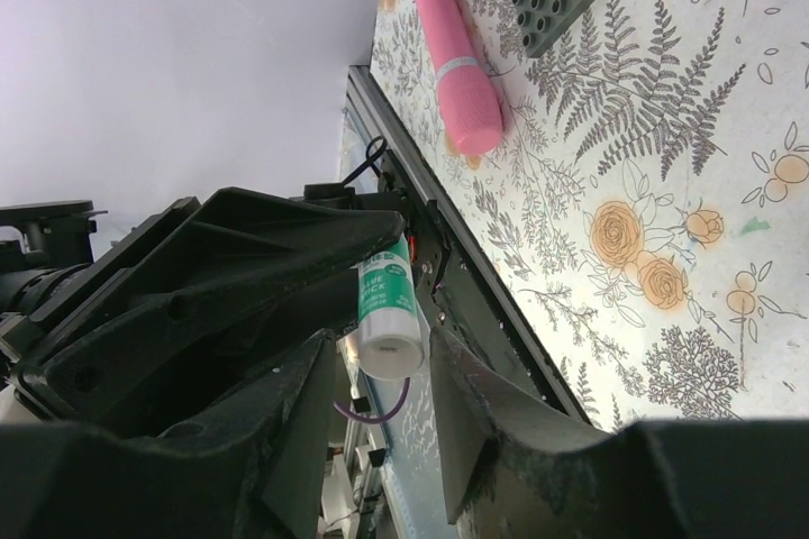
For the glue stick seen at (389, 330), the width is 18mm.
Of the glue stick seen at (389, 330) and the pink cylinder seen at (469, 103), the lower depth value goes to the glue stick.
